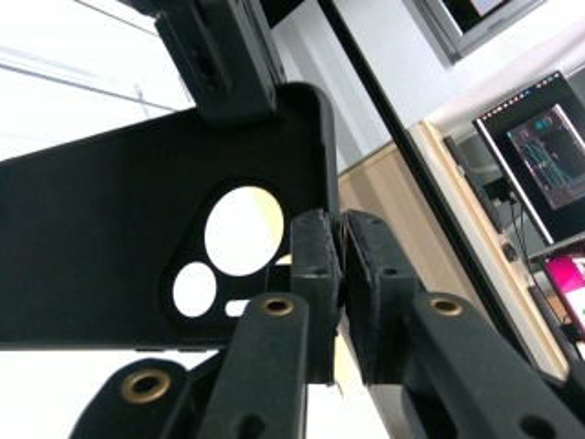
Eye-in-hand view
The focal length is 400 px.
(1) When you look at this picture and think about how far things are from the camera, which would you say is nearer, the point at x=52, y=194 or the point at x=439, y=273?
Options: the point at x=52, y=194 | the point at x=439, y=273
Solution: the point at x=52, y=194
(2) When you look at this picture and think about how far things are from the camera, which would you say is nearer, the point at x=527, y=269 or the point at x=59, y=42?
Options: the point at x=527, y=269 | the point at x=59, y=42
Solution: the point at x=59, y=42
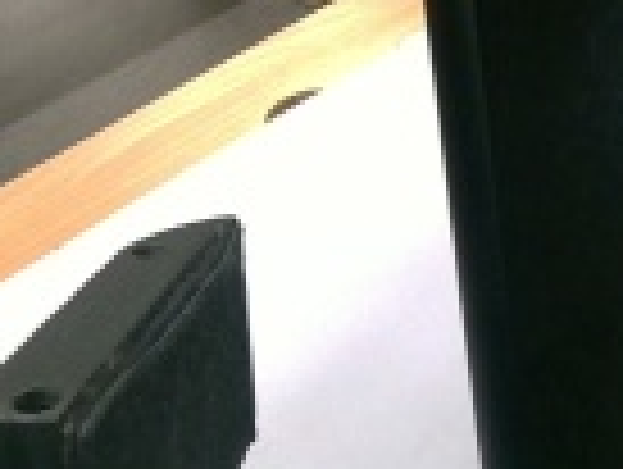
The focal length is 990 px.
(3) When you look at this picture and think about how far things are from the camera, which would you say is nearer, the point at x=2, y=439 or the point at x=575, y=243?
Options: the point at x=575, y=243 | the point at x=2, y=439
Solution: the point at x=2, y=439
